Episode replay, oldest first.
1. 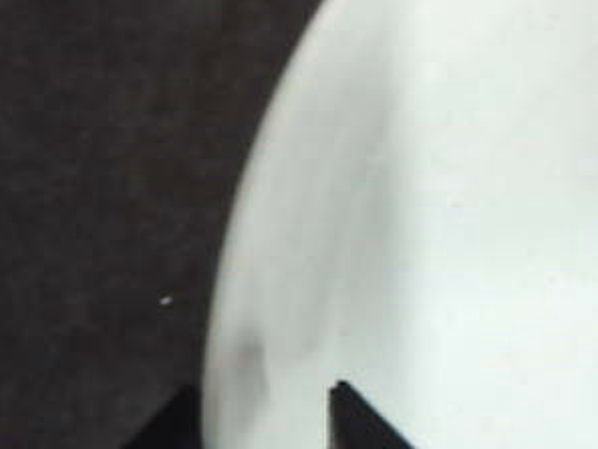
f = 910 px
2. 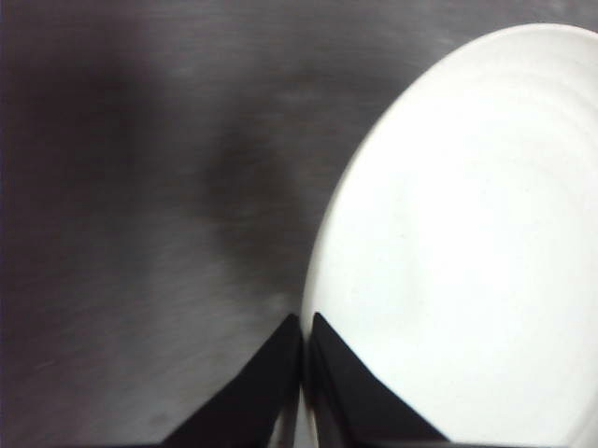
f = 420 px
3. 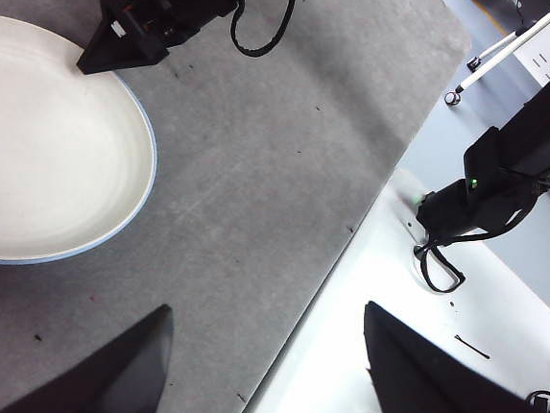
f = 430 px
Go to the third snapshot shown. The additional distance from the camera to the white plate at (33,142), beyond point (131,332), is 9 inches.
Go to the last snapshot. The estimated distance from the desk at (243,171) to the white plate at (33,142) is 7 inches.
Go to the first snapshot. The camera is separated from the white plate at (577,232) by 6 inches.
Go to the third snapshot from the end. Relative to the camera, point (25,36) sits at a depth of 5 inches.
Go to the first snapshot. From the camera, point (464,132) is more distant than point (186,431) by 1 inch.
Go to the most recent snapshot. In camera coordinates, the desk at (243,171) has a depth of 17 inches.
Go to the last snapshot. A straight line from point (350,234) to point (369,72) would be 11 inches long.
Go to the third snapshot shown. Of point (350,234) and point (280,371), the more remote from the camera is point (350,234).
